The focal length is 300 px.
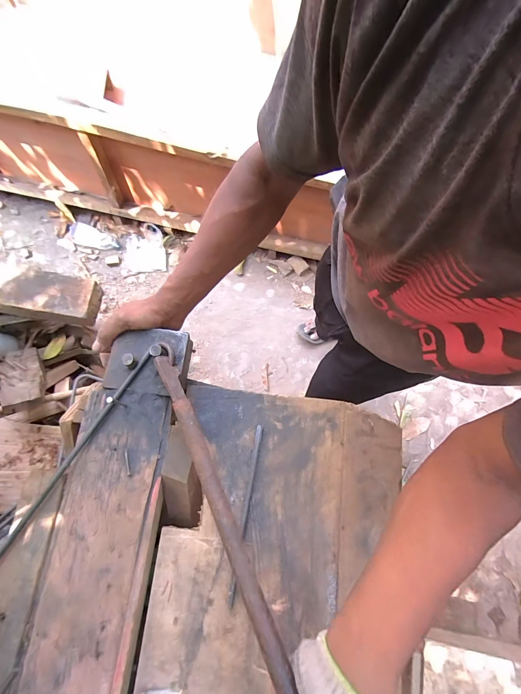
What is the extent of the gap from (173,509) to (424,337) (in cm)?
40.7

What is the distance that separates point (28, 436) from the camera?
734mm

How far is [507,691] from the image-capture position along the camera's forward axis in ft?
2.602

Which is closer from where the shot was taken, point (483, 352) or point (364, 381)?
point (483, 352)

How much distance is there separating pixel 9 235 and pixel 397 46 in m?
1.737

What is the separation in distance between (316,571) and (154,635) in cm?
21.5

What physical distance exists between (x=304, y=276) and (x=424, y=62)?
4.061 feet

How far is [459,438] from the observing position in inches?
12.41

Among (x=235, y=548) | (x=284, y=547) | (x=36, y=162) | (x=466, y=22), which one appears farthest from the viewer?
(x=36, y=162)

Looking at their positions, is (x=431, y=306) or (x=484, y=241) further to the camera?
(x=431, y=306)

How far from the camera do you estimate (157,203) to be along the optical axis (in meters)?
1.297

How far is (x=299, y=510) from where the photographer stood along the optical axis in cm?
40.7

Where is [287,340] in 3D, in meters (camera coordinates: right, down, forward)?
(0.116, -0.028, 1.298)

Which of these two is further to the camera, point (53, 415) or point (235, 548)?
point (53, 415)

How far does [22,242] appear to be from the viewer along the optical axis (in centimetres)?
135.8

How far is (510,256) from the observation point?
18.8 cm

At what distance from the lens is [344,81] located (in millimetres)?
198

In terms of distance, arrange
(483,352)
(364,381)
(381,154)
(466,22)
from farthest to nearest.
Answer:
(364,381) > (483,352) > (381,154) > (466,22)

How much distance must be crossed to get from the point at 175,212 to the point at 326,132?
1.191 m

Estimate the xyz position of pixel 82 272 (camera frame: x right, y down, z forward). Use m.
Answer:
(-0.798, -0.334, 1.336)

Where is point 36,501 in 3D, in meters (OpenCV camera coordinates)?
(-0.265, 0.184, 0.353)

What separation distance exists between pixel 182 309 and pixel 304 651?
16.09 inches

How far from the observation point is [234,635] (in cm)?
37.1
